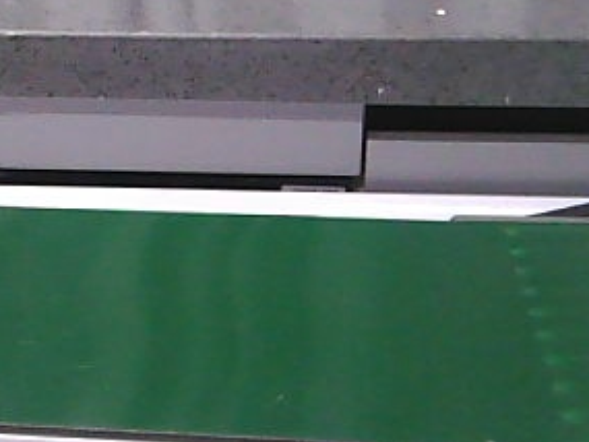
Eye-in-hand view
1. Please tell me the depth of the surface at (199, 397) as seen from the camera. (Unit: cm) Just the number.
30.7
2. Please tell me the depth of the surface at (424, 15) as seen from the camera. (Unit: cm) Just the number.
60.5
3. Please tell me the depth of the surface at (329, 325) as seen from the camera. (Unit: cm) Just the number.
34.7
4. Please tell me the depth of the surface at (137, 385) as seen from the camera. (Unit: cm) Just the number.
31.2
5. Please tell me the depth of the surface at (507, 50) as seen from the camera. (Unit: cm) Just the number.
56.4
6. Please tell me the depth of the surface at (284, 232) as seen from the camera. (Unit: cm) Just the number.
40.8
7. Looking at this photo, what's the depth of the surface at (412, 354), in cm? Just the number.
33.2
